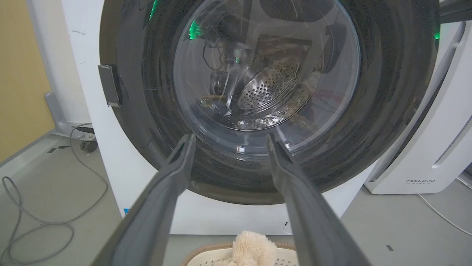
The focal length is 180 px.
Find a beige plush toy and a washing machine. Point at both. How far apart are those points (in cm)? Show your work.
Beige plush toy: pixel (254, 249), depth ≈ 35.5 cm
Washing machine: pixel (161, 47), depth ≈ 26.8 cm
Gap across the image ≈ 39.5 cm
Depth gap = 35.5 - 26.8 = 8.7 cm
Total distance = sqrt(gap across the image^2 + depth gap^2) = sqrt(39.5^2 + 8.7^2) = 40.4 cm
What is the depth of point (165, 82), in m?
0.298
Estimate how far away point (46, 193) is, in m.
0.614
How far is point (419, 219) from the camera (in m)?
0.652
